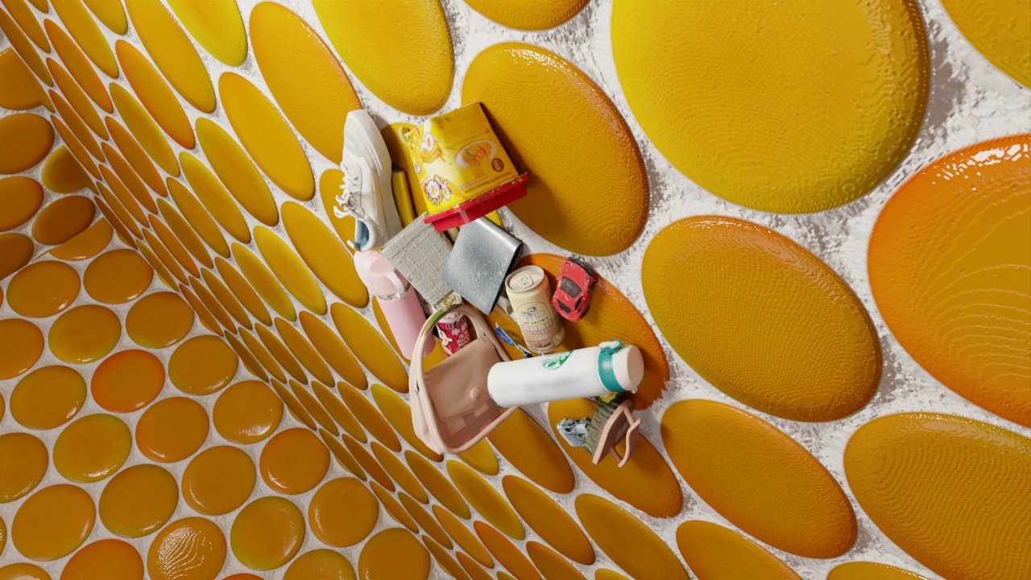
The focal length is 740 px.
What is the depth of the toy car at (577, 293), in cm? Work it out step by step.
Opposite edges: (582, 261), (566, 319)
True span across the view ≈ 7.7 cm
Apparent span = √((582 − 566)² + (319 − 261)²) = 60 px
Distance = focal length × true span ÷ apparent span = 740 × 7.7 ÷ 60 = 95.0 cm
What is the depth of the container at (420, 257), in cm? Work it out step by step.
Opposite edges: (399, 232), (452, 291)
True span across the view ≈ 11.9 cm
Apparent span = √((452 − 399)² + (291 − 232)²) = 79 px
Distance = focal length × true span ÷ apparent span = 740 × 11.9 ÷ 79 = 111.5 cm
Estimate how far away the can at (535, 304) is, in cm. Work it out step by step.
Opposite edges: (520, 267), (549, 353)
True span across the view ≈ 12.5 cm
Apparent span = √((549 − 520)² + (353 − 267)²) = 91 px
Distance = focal length × true span ÷ apparent span = 740 × 12.5 ÷ 91 = 101.6 cm
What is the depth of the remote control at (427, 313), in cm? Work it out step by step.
Opposite edges: (417, 289), (435, 339)
True span across the view ≈ 9.4 cm
Apparent span = √((435 − 417)² + (339 − 289)²) = 53 px
Distance = focal length × true span ÷ apparent span = 740 × 9.4 ÷ 53 = 131.2 cm
